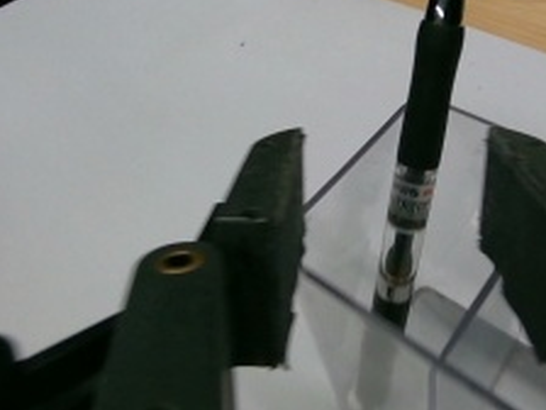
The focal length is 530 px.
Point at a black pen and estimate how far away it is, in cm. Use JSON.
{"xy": [439, 37], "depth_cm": 12.6}
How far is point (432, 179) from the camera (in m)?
0.142
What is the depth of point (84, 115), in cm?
32.1
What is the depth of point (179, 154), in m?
0.287
